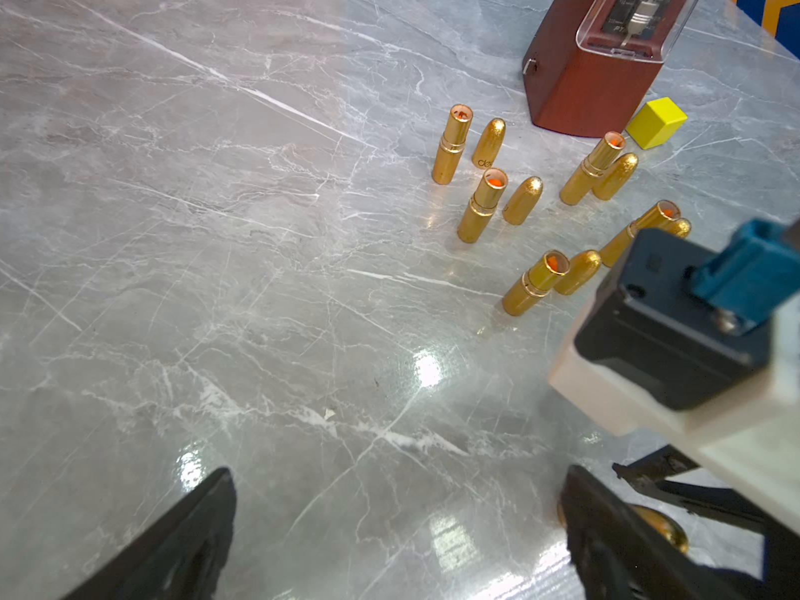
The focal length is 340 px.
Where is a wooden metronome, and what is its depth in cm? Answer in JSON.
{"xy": [589, 69], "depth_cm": 28.3}
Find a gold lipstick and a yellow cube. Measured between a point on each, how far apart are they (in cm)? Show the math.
Gold lipstick: at (459, 117), depth ≈ 24.1 cm
Yellow cube: at (659, 117), depth ≈ 31.2 cm
Offset in the image plane ≈ 20.2 cm
Depth offset = 31.2 - 24.1 = 7.1 cm
Distance = √(offset in the image plane² + depth offset²) = √(20.2² + 7.1²) = 21.4 cm
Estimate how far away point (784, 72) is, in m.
0.429
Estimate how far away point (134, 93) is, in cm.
28.1
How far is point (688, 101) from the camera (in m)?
0.379
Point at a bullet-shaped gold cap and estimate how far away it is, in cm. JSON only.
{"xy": [523, 201], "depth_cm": 25.6}
